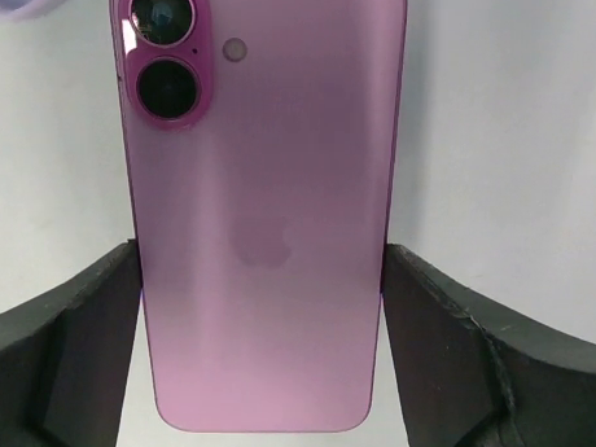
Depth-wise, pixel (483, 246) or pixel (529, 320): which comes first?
pixel (529, 320)
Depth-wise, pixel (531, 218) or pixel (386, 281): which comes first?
pixel (386, 281)
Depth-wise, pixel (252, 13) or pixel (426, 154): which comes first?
pixel (252, 13)
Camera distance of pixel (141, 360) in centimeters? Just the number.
21.5
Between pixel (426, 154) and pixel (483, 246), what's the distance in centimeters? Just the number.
3.8
